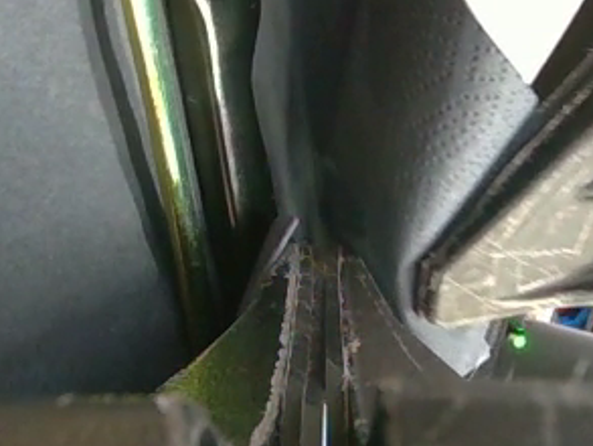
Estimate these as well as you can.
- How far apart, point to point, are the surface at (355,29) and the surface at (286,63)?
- roughly 0.6 inches
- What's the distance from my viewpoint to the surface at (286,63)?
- roughly 5.9 inches
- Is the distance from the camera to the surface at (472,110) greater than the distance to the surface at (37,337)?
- yes
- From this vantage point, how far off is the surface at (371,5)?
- roughly 5.8 inches
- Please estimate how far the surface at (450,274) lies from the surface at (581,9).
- roughly 2.5 inches
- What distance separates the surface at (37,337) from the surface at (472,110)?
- roughly 3.2 inches
